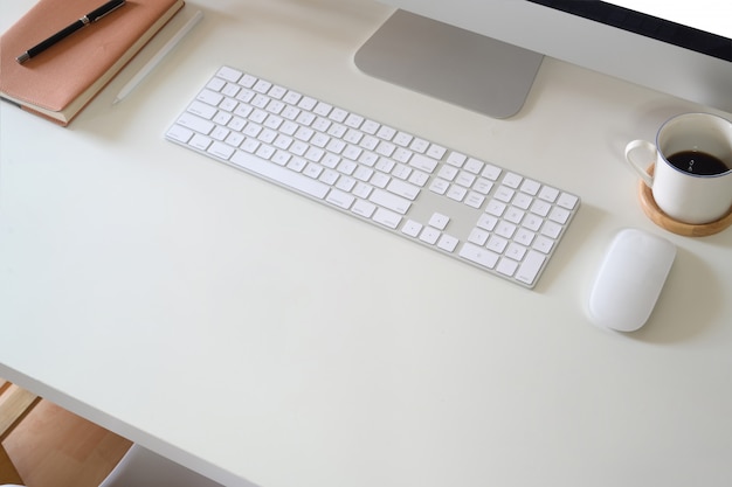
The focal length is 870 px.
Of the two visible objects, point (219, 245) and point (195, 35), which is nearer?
point (219, 245)

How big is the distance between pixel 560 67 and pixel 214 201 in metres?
0.42

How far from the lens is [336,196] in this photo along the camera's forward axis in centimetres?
89

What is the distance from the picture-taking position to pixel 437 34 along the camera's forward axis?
103 centimetres

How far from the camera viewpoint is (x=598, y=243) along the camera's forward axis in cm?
86

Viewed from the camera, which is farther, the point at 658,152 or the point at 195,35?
the point at 195,35

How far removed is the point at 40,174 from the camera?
93cm

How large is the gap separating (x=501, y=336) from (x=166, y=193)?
0.38m

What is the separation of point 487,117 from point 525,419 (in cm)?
35

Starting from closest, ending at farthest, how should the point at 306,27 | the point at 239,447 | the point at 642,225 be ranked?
the point at 239,447, the point at 642,225, the point at 306,27

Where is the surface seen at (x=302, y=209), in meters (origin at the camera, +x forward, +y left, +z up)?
(0.89, 0.07, 0.03)

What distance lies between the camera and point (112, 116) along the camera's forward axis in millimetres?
972

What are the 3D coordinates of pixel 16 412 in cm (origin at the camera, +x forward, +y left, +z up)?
(102, 41, -20)

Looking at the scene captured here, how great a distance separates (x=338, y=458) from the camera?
2.41 ft

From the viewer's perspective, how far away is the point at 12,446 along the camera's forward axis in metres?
1.38

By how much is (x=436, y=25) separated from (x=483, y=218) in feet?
0.96

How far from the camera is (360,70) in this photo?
3.26 feet

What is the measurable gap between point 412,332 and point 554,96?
0.34 meters

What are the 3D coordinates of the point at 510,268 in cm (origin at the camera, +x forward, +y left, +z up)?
(84, -14, -2)

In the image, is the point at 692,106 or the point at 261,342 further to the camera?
the point at 692,106

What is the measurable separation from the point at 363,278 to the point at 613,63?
12.7 inches

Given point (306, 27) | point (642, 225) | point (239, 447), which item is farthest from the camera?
point (306, 27)

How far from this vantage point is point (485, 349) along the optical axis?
791 mm
